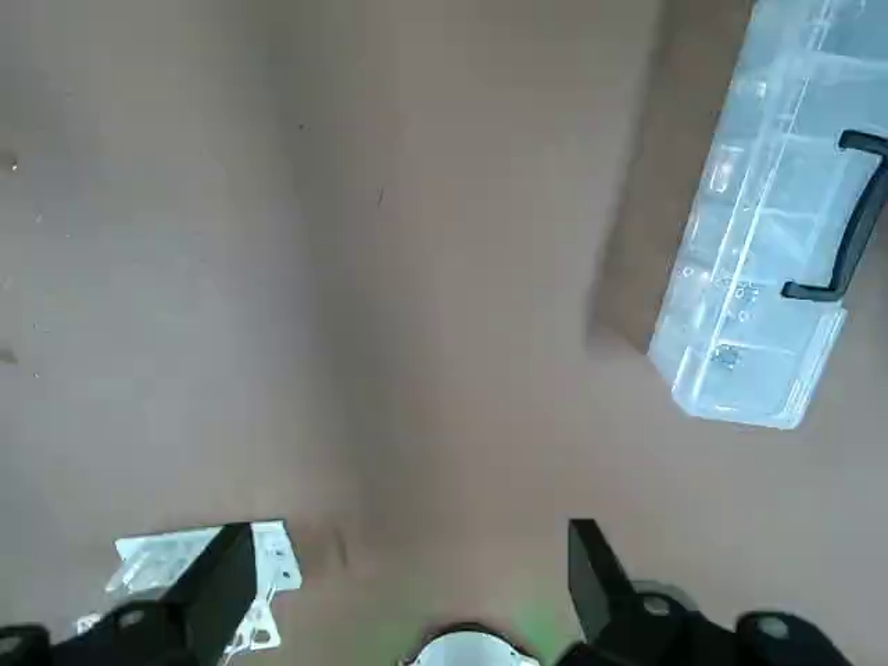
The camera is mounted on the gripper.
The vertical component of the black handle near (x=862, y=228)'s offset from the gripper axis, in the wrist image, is 0.11 m up.
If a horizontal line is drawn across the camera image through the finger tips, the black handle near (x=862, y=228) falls above it.
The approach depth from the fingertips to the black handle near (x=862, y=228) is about 0.27 m.
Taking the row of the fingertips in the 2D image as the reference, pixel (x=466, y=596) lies below it.
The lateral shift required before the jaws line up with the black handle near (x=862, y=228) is 0.33 m to the right.
